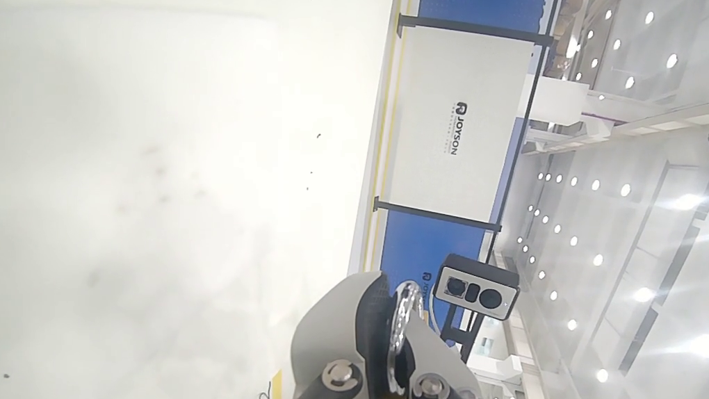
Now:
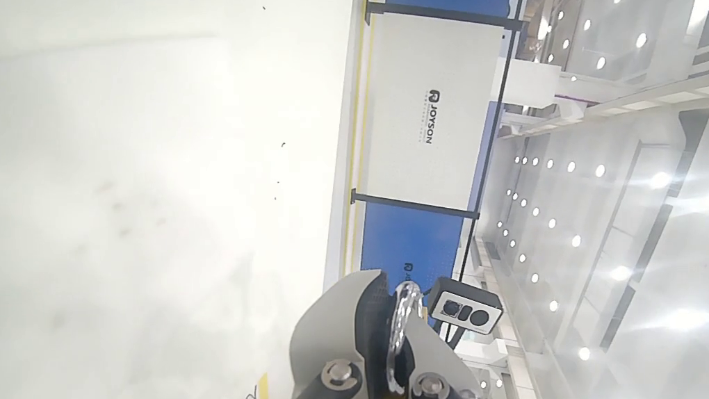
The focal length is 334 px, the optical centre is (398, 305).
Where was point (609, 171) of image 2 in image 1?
[634, 191]
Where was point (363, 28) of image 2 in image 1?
[395, 39]
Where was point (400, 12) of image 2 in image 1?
[431, 25]
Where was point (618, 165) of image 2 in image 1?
[645, 185]
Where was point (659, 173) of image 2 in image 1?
[686, 195]
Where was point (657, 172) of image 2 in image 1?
[684, 194]
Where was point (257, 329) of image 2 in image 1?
[278, 319]
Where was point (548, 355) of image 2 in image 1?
[564, 375]
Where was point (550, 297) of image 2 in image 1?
[569, 316]
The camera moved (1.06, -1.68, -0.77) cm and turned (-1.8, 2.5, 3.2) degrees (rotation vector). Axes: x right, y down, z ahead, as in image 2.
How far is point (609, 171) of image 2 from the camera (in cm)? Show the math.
Match in image 1: (634, 191)
Lens distortion: too large to triangulate
Depth ≈ 514.3 cm
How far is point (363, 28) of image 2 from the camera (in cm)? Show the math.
Match in image 1: (395, 39)
Lens distortion: too large to triangulate
Depth ≈ 246.2 cm
